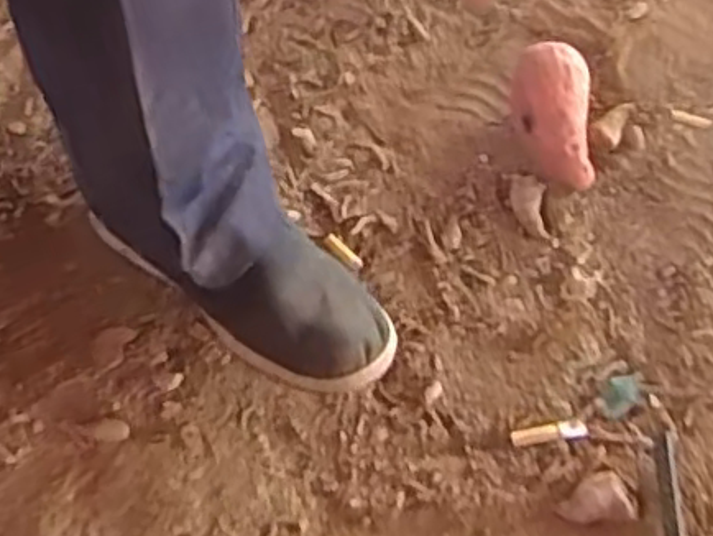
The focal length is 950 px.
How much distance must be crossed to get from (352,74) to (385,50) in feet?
0.124

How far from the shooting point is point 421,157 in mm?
753

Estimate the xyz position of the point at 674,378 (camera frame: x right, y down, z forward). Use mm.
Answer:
(219, 76, 654)

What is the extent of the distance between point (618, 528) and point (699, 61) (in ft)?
1.296

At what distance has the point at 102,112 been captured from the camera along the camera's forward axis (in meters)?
0.513

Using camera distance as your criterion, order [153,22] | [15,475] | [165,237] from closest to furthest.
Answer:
[153,22] → [165,237] → [15,475]

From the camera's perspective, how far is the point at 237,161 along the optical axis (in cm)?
61.3

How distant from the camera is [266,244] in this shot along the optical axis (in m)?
0.614

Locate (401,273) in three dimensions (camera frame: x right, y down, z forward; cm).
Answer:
(3.3, 0.4, 70.0)

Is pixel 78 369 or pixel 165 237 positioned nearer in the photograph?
pixel 165 237

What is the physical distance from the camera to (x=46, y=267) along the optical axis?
69.5 centimetres

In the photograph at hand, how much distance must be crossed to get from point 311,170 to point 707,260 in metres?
0.305

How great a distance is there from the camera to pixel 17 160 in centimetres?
72.7

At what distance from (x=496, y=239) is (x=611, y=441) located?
171 mm

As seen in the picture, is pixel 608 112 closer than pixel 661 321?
No

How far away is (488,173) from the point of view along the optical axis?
0.739 metres

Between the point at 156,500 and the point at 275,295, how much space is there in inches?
6.01

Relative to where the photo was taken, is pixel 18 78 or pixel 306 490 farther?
pixel 18 78

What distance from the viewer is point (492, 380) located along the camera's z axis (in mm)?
658

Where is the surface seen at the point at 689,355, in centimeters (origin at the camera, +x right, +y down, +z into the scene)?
(23.1, 6.1, 66.0)

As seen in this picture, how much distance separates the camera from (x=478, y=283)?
692 mm

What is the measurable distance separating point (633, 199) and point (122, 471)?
1.370ft

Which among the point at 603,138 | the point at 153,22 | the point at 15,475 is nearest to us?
the point at 153,22
